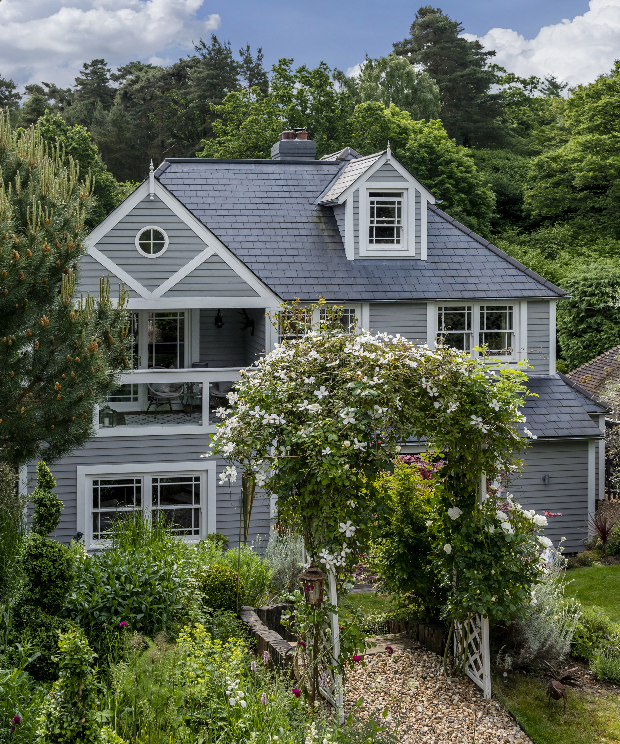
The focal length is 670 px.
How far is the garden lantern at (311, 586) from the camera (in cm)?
563.7
